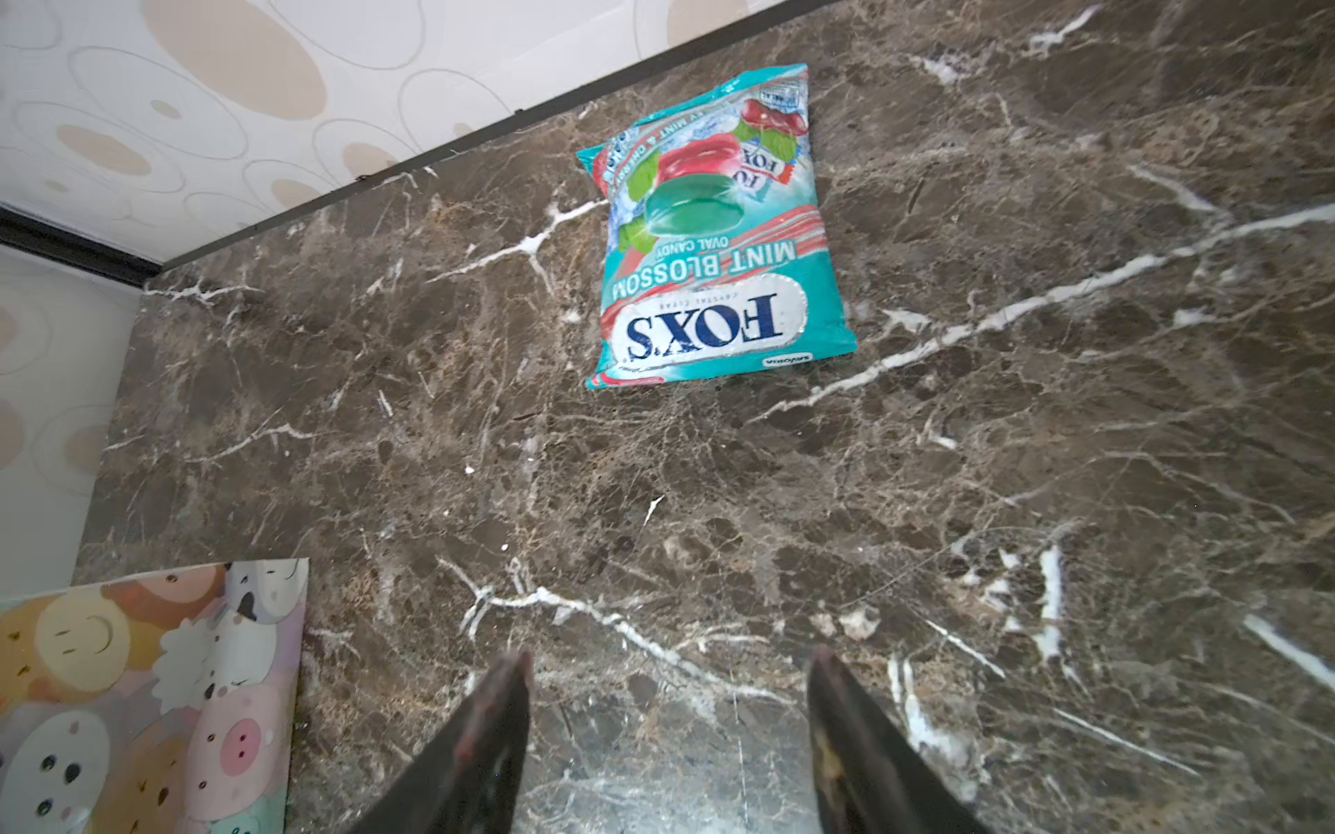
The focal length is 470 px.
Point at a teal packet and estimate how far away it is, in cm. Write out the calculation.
Pixel: (720, 290)
Opposite edges: (675, 107), (723, 375)
Span in pixels = sqrt((723 - 675)^2 + (375 - 107)^2) = 272 px
True span: about 13.7 cm
Distance from the camera = focal length * true span / span in pixels = 470 * 13.7 / 272 = 23.7 cm
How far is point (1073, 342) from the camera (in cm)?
19.2
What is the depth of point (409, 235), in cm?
38.2
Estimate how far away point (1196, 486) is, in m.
0.169
